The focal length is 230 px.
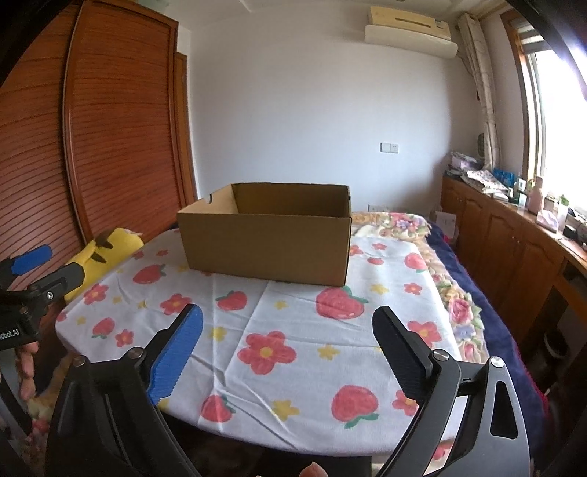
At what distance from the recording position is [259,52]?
1543mm

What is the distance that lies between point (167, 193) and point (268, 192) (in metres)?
0.840

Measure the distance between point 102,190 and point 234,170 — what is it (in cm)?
157.2

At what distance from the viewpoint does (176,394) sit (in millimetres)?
187

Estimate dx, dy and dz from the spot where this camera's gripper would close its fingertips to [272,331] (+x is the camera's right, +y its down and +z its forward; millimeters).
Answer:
(-21, 81, 154)

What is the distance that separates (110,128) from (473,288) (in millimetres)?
1631

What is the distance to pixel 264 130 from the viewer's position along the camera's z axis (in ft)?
6.262

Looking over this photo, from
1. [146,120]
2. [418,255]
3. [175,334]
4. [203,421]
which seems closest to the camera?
[175,334]

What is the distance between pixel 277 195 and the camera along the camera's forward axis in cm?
55.3

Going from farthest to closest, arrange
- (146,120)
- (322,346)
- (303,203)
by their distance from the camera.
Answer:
(146,120) > (303,203) > (322,346)

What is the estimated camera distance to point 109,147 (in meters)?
0.661

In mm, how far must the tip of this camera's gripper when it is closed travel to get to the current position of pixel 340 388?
148

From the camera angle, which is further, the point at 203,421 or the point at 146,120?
the point at 146,120

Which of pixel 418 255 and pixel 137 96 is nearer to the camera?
pixel 418 255

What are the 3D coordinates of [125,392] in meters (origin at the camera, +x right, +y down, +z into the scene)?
(-0.048, 0.044, 0.043)

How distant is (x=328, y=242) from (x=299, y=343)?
150 millimetres

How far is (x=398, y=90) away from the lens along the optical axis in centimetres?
149.0

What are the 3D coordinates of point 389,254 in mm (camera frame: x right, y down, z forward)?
(217, 25, 447)

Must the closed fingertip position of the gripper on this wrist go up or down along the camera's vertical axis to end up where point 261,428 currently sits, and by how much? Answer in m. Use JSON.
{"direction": "down", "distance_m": 0.140}

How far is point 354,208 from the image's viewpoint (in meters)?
2.076

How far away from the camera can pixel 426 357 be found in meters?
0.062

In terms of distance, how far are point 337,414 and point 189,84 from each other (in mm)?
2658

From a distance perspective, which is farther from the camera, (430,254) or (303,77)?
(303,77)

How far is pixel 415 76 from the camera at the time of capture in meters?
1.376

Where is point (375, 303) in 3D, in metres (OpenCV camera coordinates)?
(0.135, 0.093, 0.320)

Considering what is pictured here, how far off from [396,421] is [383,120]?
6.873ft

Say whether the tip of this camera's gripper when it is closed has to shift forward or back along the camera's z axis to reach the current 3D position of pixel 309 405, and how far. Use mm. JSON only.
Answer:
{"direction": "forward", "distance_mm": 55}
